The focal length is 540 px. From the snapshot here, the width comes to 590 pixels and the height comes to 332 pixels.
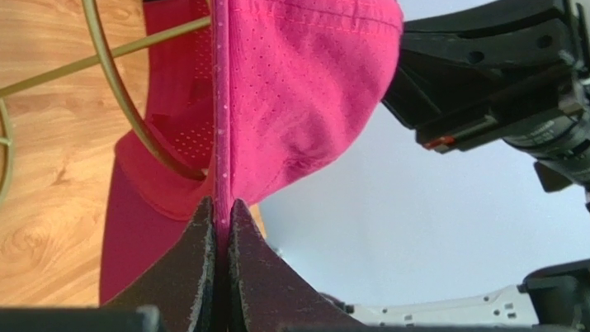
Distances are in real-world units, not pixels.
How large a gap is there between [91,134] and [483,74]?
1.097ft

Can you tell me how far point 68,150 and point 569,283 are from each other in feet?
1.717

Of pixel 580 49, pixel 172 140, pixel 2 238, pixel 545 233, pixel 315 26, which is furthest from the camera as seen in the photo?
pixel 545 233

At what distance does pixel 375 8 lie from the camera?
18.6 centimetres

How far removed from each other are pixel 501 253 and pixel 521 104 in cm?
67.3

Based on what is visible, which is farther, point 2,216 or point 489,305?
point 489,305

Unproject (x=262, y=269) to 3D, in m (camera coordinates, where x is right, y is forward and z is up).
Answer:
(-0.006, 0.094, -0.018)

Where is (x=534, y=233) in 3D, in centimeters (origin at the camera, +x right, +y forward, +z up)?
(37.5, 91.0, -10.5)

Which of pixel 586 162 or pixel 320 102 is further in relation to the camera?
pixel 586 162

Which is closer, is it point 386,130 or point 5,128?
point 5,128

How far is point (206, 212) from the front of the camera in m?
0.126

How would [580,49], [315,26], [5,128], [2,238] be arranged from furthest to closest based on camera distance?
[5,128] > [2,238] > [580,49] > [315,26]

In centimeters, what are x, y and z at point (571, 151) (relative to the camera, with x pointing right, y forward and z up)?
(16.6, 34.8, 0.9)

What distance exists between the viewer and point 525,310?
62.6 centimetres

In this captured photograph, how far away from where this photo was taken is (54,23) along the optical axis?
0.451 m

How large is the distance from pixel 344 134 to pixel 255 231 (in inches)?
3.87

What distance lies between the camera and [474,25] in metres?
0.306

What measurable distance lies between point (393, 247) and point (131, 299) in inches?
35.31

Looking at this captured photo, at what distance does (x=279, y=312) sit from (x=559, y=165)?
0.330 meters

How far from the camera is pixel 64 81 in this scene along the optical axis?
44.9 centimetres

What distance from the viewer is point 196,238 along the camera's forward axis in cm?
10.9

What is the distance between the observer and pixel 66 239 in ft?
1.333

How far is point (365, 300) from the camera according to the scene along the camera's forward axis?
3.216ft
